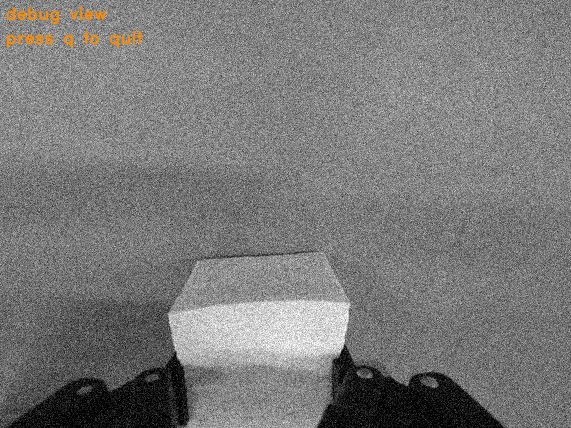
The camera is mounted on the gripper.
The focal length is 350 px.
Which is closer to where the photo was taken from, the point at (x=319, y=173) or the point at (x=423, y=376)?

The point at (x=423, y=376)

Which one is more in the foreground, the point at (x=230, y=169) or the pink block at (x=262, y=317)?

The pink block at (x=262, y=317)

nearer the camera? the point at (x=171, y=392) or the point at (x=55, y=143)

The point at (x=171, y=392)

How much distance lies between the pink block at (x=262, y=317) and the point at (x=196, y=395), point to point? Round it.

0.04 m

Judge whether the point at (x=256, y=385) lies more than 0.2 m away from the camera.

No

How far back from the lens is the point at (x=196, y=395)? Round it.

0.12 m

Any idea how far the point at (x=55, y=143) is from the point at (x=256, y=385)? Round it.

0.14 m

